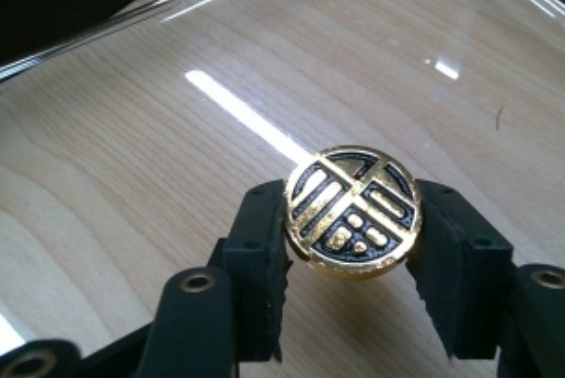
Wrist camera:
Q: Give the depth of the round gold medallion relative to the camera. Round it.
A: That's 9 cm.
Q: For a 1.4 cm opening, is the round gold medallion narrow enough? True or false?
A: False.
